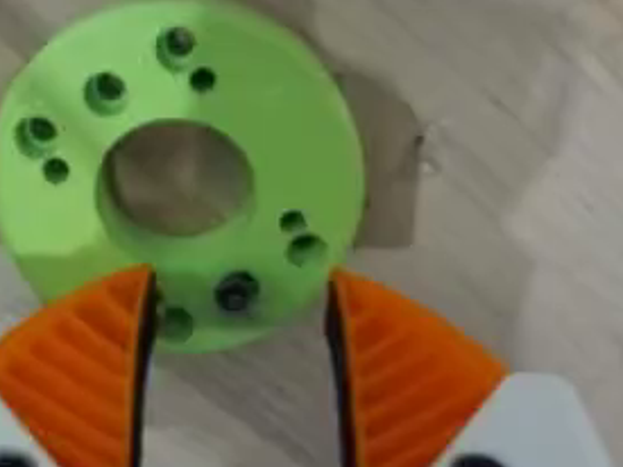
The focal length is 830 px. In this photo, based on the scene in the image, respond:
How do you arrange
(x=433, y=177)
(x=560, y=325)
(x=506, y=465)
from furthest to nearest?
1. (x=560, y=325)
2. (x=433, y=177)
3. (x=506, y=465)

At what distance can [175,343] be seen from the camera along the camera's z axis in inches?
8.08

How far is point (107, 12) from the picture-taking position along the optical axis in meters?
0.173

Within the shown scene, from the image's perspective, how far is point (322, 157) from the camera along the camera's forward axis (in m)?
0.191

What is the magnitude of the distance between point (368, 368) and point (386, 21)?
0.082 metres

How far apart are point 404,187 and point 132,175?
0.069 meters

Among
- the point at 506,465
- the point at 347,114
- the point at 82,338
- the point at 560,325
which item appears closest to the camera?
the point at 506,465

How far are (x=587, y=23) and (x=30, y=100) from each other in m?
0.130

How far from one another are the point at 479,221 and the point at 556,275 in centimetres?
2.8

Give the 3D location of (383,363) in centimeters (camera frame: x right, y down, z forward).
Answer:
(1.5, 2.7, 17.4)

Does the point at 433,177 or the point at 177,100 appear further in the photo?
the point at 433,177

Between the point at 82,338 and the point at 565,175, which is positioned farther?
the point at 565,175

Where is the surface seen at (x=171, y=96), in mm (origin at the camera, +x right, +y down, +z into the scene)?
(-31, -30, 181)

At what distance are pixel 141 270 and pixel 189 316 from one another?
2.0 centimetres

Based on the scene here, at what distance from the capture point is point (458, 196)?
21.9 cm

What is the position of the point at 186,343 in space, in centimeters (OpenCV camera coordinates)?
(-3.1, 2.8, 20.6)

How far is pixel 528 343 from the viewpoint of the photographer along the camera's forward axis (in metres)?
0.241

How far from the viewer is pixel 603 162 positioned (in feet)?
0.717

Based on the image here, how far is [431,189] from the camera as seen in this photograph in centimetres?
21.7

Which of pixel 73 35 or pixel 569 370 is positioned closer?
pixel 73 35

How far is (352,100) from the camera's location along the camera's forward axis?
8.09 inches

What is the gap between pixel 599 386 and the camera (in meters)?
0.250

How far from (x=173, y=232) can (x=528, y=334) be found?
10.4 centimetres
